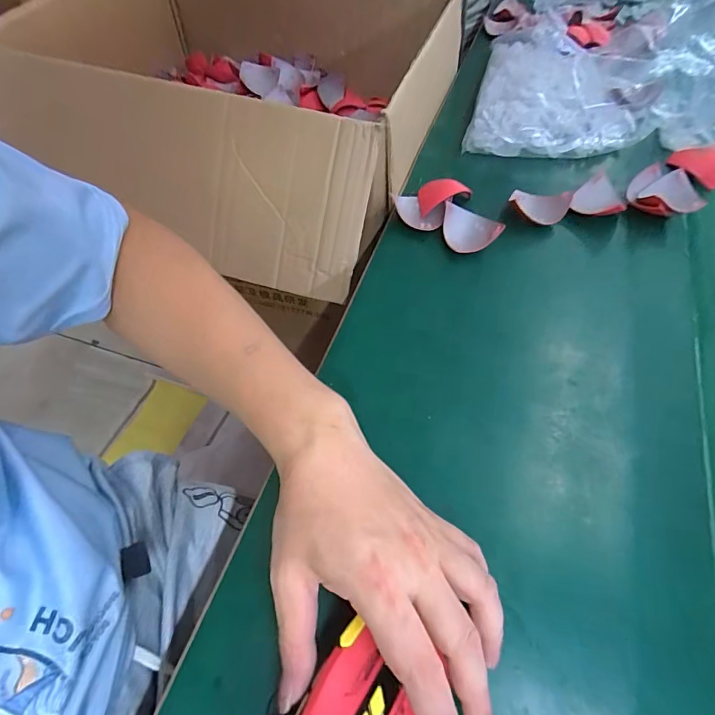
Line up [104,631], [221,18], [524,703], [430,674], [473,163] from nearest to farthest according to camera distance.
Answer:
[430,674] → [524,703] → [104,631] → [473,163] → [221,18]

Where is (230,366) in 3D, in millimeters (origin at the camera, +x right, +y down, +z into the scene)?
(-80, 6, 270)

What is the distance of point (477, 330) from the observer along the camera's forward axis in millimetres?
374

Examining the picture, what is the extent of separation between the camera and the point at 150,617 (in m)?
0.338

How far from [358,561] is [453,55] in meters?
0.741

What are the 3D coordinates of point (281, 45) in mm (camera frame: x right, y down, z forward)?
(-129, -530, 730)

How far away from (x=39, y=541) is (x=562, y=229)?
20.43 inches

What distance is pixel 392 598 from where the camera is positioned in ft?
0.687

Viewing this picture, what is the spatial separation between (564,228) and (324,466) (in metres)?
0.368

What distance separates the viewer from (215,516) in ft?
1.385

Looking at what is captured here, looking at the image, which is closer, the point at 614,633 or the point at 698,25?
the point at 614,633

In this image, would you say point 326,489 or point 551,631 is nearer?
point 326,489

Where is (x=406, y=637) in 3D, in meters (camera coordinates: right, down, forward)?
(0.023, 0.133, 0.204)

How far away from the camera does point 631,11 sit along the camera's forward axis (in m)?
0.776

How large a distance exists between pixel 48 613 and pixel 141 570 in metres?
0.066

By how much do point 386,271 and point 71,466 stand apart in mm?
328

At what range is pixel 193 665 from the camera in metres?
0.253

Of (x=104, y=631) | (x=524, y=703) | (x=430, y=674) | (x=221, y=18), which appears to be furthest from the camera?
(x=221, y=18)

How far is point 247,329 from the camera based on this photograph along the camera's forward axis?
290mm

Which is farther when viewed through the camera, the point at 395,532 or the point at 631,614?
the point at 631,614

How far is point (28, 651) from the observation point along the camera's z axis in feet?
0.829

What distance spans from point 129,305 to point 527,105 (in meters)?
0.501

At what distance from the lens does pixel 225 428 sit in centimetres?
101.4
